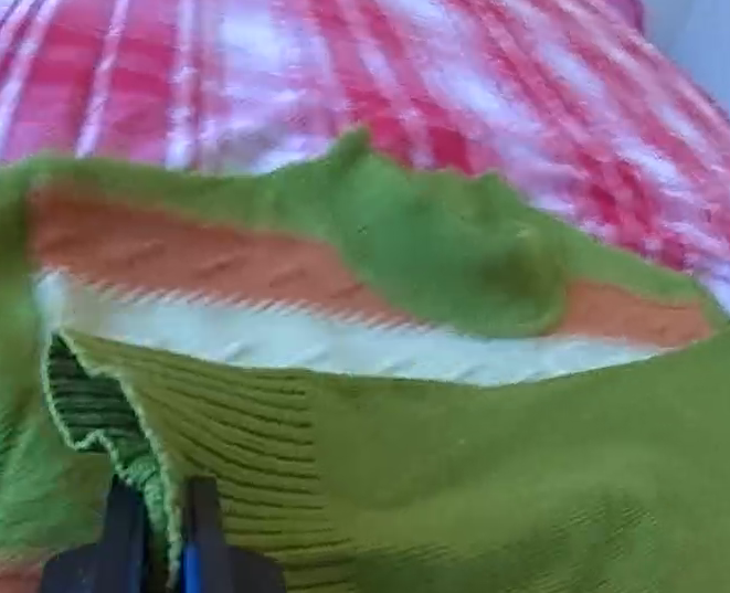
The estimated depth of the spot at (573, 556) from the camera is 18 cm.
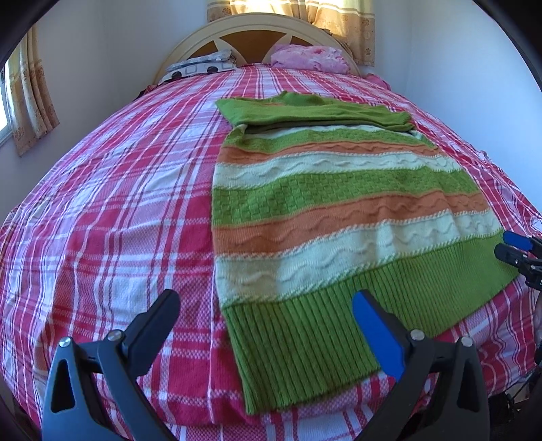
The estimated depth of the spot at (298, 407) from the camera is 9 cm.
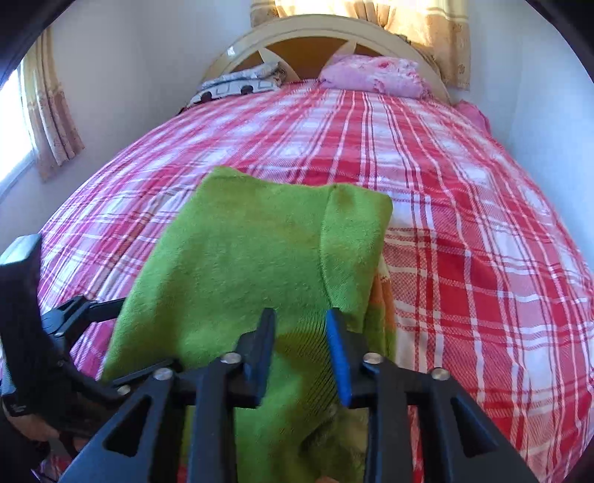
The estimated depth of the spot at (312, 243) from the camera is 16 cm.
